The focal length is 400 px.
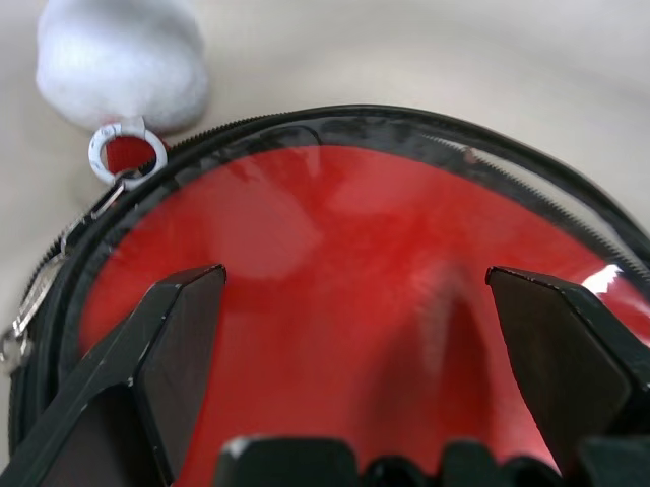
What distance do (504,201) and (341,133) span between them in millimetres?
58

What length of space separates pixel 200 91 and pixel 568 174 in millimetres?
141

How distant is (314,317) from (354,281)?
0.02 m

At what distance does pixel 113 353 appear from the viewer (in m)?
0.06

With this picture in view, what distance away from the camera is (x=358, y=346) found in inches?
4.11

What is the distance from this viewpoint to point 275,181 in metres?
0.13

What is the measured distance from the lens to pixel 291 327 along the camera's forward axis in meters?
0.11

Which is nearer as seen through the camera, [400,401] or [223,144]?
[400,401]

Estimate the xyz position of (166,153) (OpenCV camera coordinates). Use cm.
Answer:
(-4.9, -2.9, 12.4)

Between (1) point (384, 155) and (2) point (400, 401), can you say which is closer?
(2) point (400, 401)

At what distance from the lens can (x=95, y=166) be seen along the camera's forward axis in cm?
13.0

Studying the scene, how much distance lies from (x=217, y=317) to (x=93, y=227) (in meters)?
0.04

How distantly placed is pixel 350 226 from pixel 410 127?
0.05 meters

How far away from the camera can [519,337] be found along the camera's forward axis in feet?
0.30

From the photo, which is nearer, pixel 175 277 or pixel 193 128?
pixel 175 277

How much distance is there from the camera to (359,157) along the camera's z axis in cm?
13.4

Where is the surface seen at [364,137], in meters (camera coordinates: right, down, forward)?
(0.013, -0.037, 0.136)

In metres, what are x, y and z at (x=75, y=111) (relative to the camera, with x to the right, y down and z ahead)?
(-0.084, -0.045, 0.133)

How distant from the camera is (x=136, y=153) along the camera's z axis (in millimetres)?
133

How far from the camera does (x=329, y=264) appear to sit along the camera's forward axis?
116 millimetres

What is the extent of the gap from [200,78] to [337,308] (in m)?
0.10
